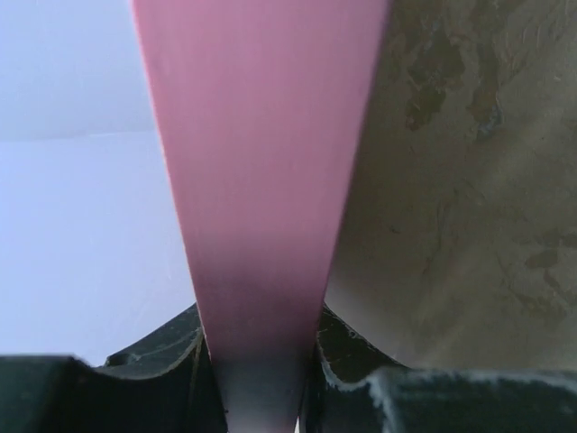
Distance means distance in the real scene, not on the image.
Tell me how far it is between the point at (160,232) and the point at (515,264). No need to be exact.
Answer: about 26 in
What's the camera's distance to the point at (515,264)? No need to be exact.
Answer: about 8 in
Determine whether the point at (160,232) is positioned at a distance of less than 50 in from the camera. Yes or no?
Answer: yes
What's farther from the viewpoint: the point at (464,38) or the point at (328,372)?
Answer: the point at (464,38)
Out of the point at (372,169) and the point at (25,350), which is closer in?
Answer: the point at (372,169)
Distance between the point at (372,169) and the point at (102,302) please
No need to be exact.
Answer: about 21 in
Camera-to-point at (102,302) range? No need to be exact.
Answer: about 26 in
Work out how far the point at (328,372) is from the point at (464,38). No need to be exact.
Answer: about 9 in
